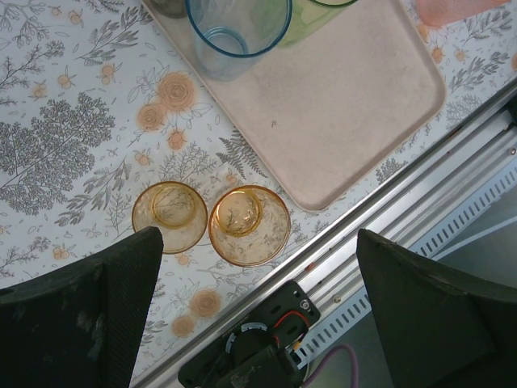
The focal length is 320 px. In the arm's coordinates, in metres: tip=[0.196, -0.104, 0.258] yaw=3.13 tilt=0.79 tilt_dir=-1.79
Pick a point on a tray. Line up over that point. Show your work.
Tray: pixel (329, 103)
Where the gripper would land: (226, 197)
Offset right in the picture ~ 0.143 m
Offset up in the picture ~ 0.112 m
Picture right, in the arm's axes = (cos(yaw), sin(yaw)) = (cos(3.13), sin(3.13)) = (-1.000, 0.012)
Picture up, in the arm's axes = (-sin(yaw), cos(yaw)) = (-0.012, -1.000)
Move = offset right * picture right + offset up * picture up = 0.143 * (-1.000, 0.012) + 0.112 * (-0.012, -1.000) = (-0.144, -0.110) m
New position = tip + move = (0.196, -0.104) + (-0.144, -0.110) = (0.052, -0.214) m
Distance to move = sqrt((-0.144)**2 + (-0.110)**2) = 0.181 m
Lined up to begin with (within 0.02 m)? 0.181 >= 0.02, so no
